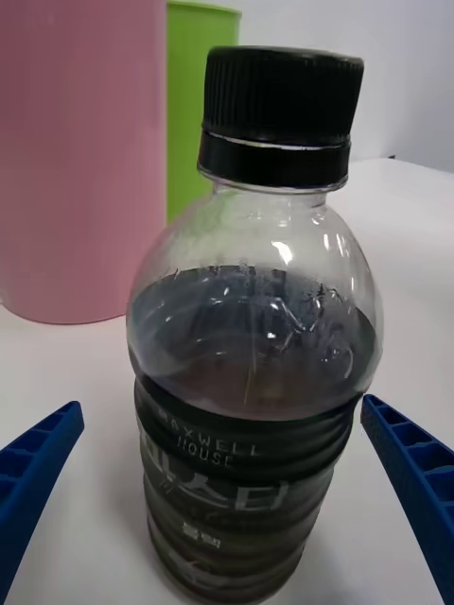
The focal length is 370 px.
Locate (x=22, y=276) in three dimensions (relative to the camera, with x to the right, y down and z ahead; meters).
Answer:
(-0.149, -0.020, 0.270)

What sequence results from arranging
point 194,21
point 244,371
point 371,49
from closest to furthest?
point 244,371
point 194,21
point 371,49

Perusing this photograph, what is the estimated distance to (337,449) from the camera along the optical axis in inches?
3.99

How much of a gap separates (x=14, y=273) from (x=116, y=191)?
0.324 feet

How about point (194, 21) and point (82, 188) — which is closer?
point (82, 188)

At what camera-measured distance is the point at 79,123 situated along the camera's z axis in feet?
0.715

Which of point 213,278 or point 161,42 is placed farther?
point 161,42

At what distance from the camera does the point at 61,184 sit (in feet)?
0.765

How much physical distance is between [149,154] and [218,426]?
229 millimetres

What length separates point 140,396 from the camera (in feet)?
0.324

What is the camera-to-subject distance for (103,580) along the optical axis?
0.151 metres

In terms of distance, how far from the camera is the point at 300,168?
7.3 centimetres

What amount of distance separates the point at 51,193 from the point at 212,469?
211 mm

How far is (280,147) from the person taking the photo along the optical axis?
7.1 cm

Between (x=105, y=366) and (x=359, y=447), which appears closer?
(x=359, y=447)

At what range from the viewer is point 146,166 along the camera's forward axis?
0.861 feet

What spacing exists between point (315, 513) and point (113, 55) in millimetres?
248

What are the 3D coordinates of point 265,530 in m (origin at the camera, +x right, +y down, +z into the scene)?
(0.012, 0.066, 0.108)

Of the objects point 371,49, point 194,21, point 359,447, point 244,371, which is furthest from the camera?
point 371,49

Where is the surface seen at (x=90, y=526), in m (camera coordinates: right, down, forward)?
(-0.062, 0.101, 0.168)

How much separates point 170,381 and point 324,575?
5.23 inches

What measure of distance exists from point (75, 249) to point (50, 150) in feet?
0.215

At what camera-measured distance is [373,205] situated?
57.2 centimetres
